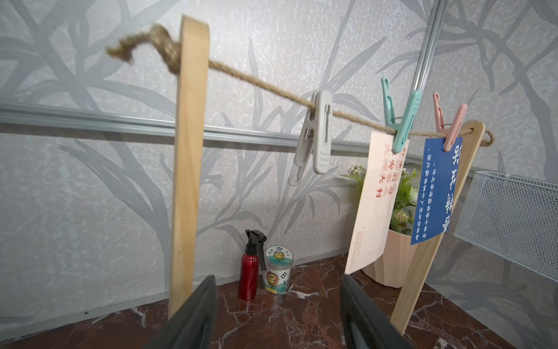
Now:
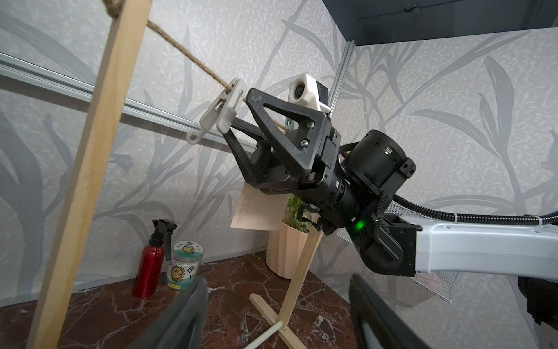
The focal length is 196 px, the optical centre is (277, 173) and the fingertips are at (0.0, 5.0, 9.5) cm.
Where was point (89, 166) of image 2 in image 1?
[180, 241]
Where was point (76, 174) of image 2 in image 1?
[172, 250]
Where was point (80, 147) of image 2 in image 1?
[172, 222]
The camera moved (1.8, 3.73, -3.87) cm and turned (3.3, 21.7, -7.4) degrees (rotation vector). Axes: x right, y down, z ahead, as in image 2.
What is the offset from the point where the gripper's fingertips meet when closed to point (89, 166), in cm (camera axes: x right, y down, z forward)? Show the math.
Same point in image 1: (180, 241)
Lens distortion: small
With the camera's turn undone = (180, 241) rotated by (-3.3, -21.7, 7.4) degrees = (41, 257)
Parallax in y = 257 − 166 = 91 px
Pixels from centre = 257 − 173 = 84 px
Depth = (focal length × move down − pixels from centre × move ahead) ÷ parallax = (196 × 3.73 − 84 × (-3.87)) ÷ 91 = (731.08 − (-325.08)) ÷ 91 = 1056.16 ÷ 91 = 11.6 cm
Right of the camera = (x − centre x) × depth ÷ focal length = (89 − 277) × 11.6 ÷ 196 = -11.1 cm
Down from the camera = (y − centre y) × depth ÷ focal length = (166 − 173) × 11.6 ÷ 196 = -0.4 cm
Offset = (right, down, depth) − fingertips = (-11.1, -0.4, 11.6) − (0.0, 5.0, 9.5) = (-11.1, -5.4, 2.1) cm
Would the fingertips close on that exact spot? no
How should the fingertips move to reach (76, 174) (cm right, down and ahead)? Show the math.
Same point in image 1: (172, 250)
Lens distortion: small
With the camera's turn undone = (172, 250) rotated by (-3.3, -21.7, 7.4) degrees = (22, 270)
Parallax in y = 270 − 174 = 96 px
Pixels from centre = 270 − 173 = 97 px
Depth = (focal length × move down − pixels from centre × move ahead) ÷ parallax = (196 × 3.73 − 97 × (-3.87)) ÷ 96 = (731.08 − (-375.39)) ÷ 96 = 1106.47 ÷ 96 = 11.5 cm
Right of the camera = (x − centre x) × depth ÷ focal length = (76 − 277) × 11.5 ÷ 196 = -11.8 cm
Down from the camera = (y − centre y) × depth ÷ focal length = (174 − 173) × 11.5 ÷ 196 = 0.1 cm
Offset = (right, down, depth) − fingertips = (-11.8, 0.1, 11.5) − (0.0, 5.0, 9.5) = (-11.8, -4.9, 2.0) cm
Would the fingertips close on that exact spot? no
